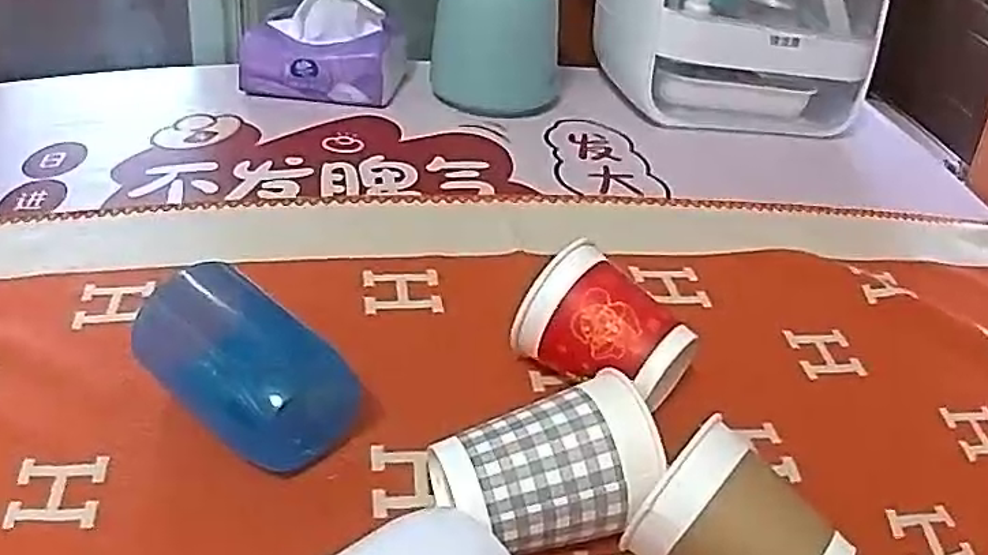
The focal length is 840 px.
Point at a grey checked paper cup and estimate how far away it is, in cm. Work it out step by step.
Pixel: (562, 469)
Edge pixels: (522, 407), (580, 543)
Apparent span = sqrt((580 - 522)**2 + (543 - 407)**2) = 148 px
Physical span ~ 6.1 cm
Depth = focal length * physical span / apparent span = 840 * 6.1 / 148 = 34.6 cm
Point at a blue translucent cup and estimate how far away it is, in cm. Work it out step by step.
Pixel: (221, 347)
Edge pixels: (153, 293), (338, 443)
Apparent span = sqrt((338 - 153)**2 + (443 - 293)**2) = 238 px
Physical span ~ 11.8 cm
Depth = focal length * physical span / apparent span = 840 * 11.8 / 238 = 41.6 cm
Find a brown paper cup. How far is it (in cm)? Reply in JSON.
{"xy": [722, 524], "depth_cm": 31.0}
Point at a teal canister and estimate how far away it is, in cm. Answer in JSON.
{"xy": [494, 51], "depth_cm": 67.3}
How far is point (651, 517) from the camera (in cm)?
32.2
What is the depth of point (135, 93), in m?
0.74
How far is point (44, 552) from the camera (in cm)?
35.7
